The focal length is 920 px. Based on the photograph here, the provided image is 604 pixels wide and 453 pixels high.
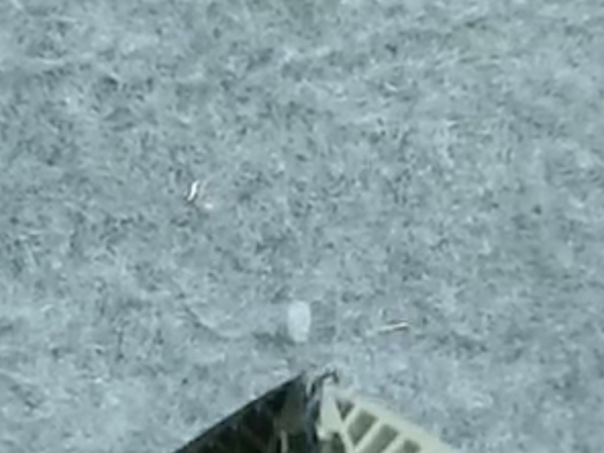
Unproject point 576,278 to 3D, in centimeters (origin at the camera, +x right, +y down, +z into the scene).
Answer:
(4.2, 0.8, 14.0)

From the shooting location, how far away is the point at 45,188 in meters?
0.15

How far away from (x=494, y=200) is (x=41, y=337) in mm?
77

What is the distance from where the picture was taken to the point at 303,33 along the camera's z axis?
5.74 inches

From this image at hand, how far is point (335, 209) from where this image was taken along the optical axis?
0.478 feet

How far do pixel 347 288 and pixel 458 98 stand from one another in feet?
0.11

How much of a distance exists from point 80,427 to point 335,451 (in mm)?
53

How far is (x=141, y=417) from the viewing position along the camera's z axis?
0.15m

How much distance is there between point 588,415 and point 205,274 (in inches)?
2.54

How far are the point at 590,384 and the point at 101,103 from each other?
0.294 ft

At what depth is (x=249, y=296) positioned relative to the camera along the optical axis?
0.486 ft

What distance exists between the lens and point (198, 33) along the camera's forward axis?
5.85 inches

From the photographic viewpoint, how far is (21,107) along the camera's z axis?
15.4cm

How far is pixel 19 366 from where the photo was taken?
15.5 cm

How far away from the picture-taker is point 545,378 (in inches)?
5.55

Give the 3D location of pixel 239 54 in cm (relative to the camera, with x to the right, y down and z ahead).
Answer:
(-1.0, -2.7, 14.8)

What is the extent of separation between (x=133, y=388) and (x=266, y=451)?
41 millimetres

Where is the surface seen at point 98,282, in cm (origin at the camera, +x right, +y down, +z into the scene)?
(-3.3, 0.9, 15.2)
